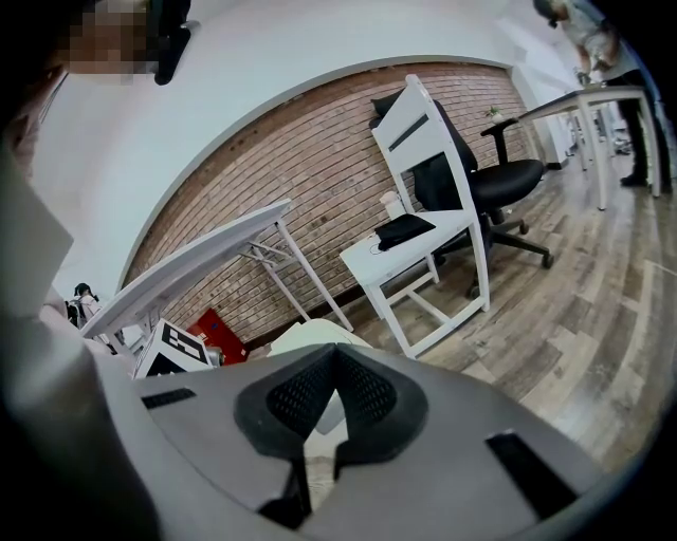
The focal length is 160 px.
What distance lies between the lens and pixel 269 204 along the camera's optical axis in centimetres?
93.4

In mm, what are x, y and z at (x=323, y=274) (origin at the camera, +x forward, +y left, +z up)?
(1091, 117, -50)

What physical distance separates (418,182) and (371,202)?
0.329m

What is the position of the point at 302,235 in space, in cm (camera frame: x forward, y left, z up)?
(100.5, 24.6, 20.6)

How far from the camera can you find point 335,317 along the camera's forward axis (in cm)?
107.5

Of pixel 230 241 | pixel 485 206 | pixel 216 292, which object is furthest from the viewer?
pixel 216 292

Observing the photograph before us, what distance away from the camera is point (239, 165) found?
84.1 centimetres

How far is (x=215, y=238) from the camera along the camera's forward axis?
0.392 meters

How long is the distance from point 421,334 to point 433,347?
3.36 inches

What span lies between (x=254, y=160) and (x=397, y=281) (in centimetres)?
123.8

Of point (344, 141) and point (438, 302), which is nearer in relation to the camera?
point (438, 302)

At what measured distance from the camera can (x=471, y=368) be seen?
1.238 feet

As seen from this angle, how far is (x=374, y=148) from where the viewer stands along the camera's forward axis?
87.1 centimetres

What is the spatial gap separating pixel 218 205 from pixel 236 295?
668 millimetres

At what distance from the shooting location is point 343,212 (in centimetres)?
98.2

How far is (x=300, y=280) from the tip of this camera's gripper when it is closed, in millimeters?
1025

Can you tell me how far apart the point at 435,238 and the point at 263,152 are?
108.0 centimetres

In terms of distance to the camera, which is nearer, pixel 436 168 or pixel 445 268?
pixel 436 168

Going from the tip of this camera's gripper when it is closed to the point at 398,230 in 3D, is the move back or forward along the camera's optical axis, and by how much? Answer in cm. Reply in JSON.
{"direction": "forward", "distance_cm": 37.7}

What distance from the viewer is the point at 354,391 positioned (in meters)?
0.081

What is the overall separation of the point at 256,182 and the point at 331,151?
1.677 feet

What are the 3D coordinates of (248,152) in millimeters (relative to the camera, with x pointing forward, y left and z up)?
(822, 595, 740)

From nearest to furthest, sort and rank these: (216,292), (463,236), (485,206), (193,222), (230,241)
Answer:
(230,241)
(485,206)
(463,236)
(193,222)
(216,292)

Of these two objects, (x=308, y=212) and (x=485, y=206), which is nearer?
(x=485, y=206)

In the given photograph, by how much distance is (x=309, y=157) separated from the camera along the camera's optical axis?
86.8 centimetres

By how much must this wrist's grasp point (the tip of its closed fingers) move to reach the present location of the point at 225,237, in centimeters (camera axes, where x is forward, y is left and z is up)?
(33.4, 35.5, 14.7)

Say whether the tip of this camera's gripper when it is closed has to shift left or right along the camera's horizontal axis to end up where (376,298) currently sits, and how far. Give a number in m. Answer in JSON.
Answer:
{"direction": "right", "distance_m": 0.100}
